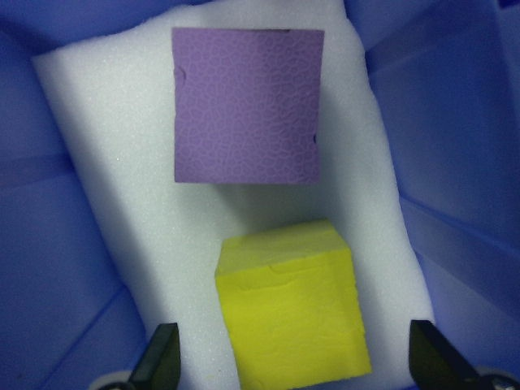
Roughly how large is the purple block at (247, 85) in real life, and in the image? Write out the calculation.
Physical size ≈ 5.9 cm
Edge pixels: (246, 182), (248, 29)
Size in the image = √((248 − 246)² + (182 − 29)²) = 153 px
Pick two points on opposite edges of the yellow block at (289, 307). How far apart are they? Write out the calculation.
Physical size ≈ 5.9 cm
Edge pixels: (225, 320), (357, 295)
Size in the image = √((357 − 225)² + (320 − 295)²) = 134 px
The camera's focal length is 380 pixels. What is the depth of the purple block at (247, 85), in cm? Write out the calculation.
Distance from the camera = focal length × physical size / size in the image = 380 × 5.9 / 153 = 14.7 cm
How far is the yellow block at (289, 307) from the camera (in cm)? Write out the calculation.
Distance from the camera = focal length × physical size / size in the image = 380 × 5.9 / 134 = 16.7 cm
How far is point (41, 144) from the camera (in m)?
0.190
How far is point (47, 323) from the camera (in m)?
0.159
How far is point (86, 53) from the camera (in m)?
0.201
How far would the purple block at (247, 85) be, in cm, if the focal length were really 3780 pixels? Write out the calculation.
Distance from the camera = focal length × physical size / size in the image = 3780 × 5.9 / 153 = 145.8 cm
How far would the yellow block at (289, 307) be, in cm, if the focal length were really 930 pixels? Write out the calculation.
Distance from the camera = focal length × physical size / size in the image = 930 × 5.9 / 134 = 40.9 cm
